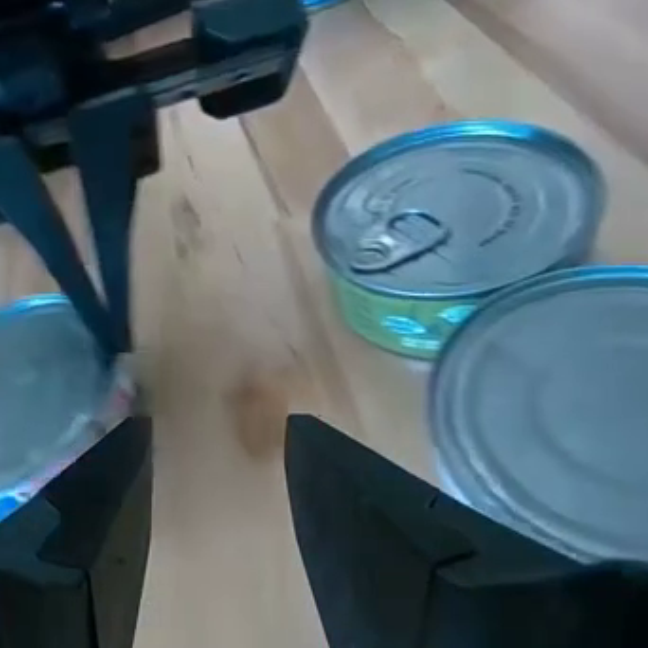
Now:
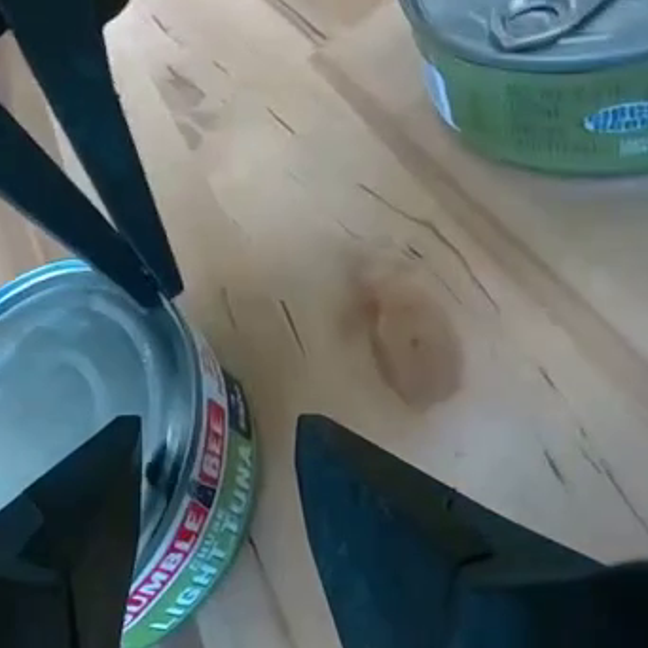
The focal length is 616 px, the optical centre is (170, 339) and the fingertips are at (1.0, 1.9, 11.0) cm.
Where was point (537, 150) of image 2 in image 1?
[364, 328]
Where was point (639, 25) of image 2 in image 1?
[422, 275]
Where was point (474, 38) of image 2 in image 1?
[338, 255]
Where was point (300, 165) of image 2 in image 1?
[240, 291]
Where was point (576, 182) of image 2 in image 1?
[382, 352]
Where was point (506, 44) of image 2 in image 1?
[352, 265]
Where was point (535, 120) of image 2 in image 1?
[361, 311]
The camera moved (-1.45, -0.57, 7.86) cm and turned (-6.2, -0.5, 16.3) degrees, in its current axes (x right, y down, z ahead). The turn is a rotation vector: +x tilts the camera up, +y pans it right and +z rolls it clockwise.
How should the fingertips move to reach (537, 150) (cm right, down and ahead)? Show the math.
In image 1: (364, 328)
Lens distortion: small
Corrected for the turn = (364, 328) rotated by (6.2, 0.5, -16.3) degrees = (352, 206)
Disparity in x = 352 - 537 = -185 px
Pixels from centre = 352 - 170 = 182 px
Depth = (focal length * move right - pixels from centre * move ahead) / disparity = (616 * (-1.45) - 182 * 7.86) / (-185) = (-893.2 - 1430.52) / (-185) = -2323.72 / (-185) = 12.6 cm
Right of the camera = (x - centre x) * depth / focal length = (537 - 170) * 12.6 / 616 = 7.5 cm
Down from the camera = (y - centre y) * depth / focal length = (150 - 339) * 12.6 / 616 = -3.9 cm
From the fingertips = (right, down, depth) - fingertips = (7.5, -3.9, 12.6) - (1.0, 1.9, 11.0) = (6.5, -5.8, 1.6) cm
If I closed now, would that point be between the fingertips? no
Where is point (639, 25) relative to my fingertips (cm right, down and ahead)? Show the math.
In image 1: (422, 275)
Lens distortion: small
Corrected for the turn = (422, 275) rotated by (6.2, 0.5, -16.3) degrees = (396, 136)
Disparity in x = 396 - 639 = -243 px
Pixels from centre = 396 - 170 = 226 px
Depth = (focal length * move right - pixels from centre * move ahead) / disparity = (616 * (-1.45) - 226 * 7.86) / (-243) = (-893.2 - 1776.36) / (-243) = -2669.56 / (-243) = 11.0 cm
Right of the camera: about 8.5 cm
Down from the camera: about -5.7 cm
From the fingertips = (right, down, depth) - fingertips = (8.5, -5.7, 11.0) - (1.0, 1.9, 11.0) = (7.5, -7.6, 0.0) cm
If I closed now, would that point be between the fingertips? no
